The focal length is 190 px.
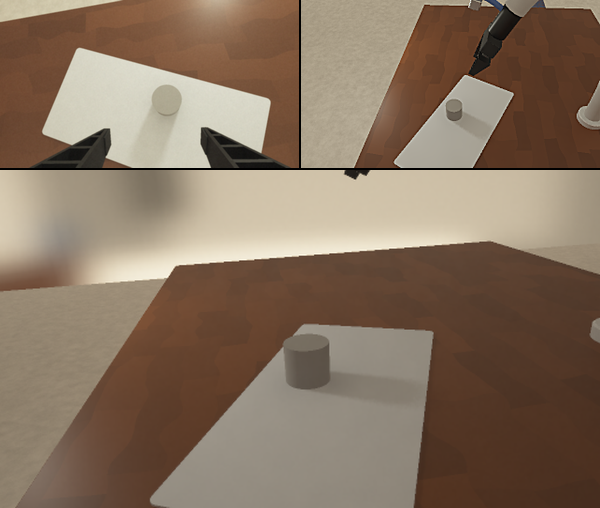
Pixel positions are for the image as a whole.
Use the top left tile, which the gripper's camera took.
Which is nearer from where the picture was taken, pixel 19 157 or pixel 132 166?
pixel 132 166

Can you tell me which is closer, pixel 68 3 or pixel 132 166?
pixel 132 166

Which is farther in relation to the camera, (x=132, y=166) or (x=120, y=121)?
(x=120, y=121)

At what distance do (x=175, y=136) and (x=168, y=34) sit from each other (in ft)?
0.807

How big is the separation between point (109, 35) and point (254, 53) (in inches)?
13.97

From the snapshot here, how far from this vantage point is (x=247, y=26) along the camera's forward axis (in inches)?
17.75

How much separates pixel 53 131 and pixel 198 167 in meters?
0.337

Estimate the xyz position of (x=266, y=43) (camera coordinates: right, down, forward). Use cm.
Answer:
(27.3, -9.5, 43.6)

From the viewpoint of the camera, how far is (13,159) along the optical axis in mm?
436

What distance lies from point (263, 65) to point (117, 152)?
15.07 inches

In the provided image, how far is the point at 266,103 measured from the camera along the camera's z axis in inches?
15.84

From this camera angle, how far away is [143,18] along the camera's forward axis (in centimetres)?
48.7

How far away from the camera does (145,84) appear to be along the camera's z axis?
17.39 inches

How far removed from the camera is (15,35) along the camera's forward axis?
519mm

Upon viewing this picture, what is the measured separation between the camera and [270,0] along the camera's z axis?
46.0 cm

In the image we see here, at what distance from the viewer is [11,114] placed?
464mm

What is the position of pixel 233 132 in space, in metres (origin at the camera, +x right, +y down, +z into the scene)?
(0.179, 0.102, 0.396)
